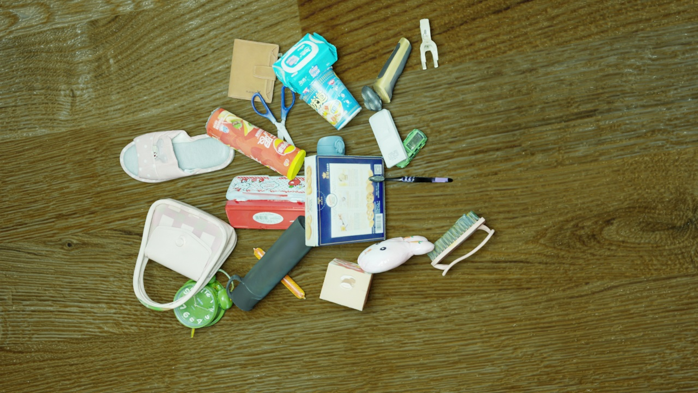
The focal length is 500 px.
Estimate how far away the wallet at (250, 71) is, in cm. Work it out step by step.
Opposite edges: (256, 41), (248, 100)
Real span across the view ≈ 13.3 cm
Apparent span = √((256 - 248)² + (100 - 41)²) = 60 px
Depth = focal length × real span / apparent span = 500 × 13.3 / 60 = 110.8 cm
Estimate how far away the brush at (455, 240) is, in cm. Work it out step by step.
Opposite edges: (434, 267), (484, 218)
Real span across the view ≈ 14.8 cm
Apparent span = √((484 - 434)² + (267 - 218)²) = 70 px
Depth = focal length × real span / apparent span = 500 × 14.8 / 70 = 105.7 cm
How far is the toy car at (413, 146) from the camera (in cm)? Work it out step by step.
Opposite edges: (423, 132), (395, 165)
Real span across the view ≈ 9.2 cm
Apparent span = √((423 - 395)² + (165 - 132)²) = 43 px
Depth = focal length × real span / apparent span = 500 × 9.2 / 43 = 107.0 cm
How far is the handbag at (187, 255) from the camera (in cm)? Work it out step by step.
Opposite edges: (195, 207), (157, 310)
Real span across the view ≈ 24.0 cm
Apparent span = √((195 - 157)² + (310 - 207)²) = 110 px
Depth = focal length × real span / apparent span = 500 × 24.0 / 110 = 109.1 cm
